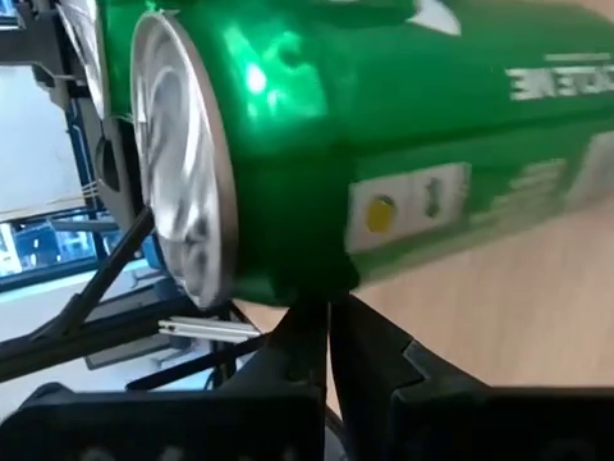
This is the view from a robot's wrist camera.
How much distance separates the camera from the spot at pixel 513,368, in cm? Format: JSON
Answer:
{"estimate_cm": 16.9}
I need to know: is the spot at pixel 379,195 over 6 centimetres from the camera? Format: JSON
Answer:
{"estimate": true}
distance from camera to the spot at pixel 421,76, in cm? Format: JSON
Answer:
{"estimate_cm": 8.0}
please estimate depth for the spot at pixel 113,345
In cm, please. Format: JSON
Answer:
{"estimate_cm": 55.5}
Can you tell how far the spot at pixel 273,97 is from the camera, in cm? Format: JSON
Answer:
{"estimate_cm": 6.9}
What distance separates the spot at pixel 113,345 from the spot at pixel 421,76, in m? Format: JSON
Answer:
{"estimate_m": 0.586}
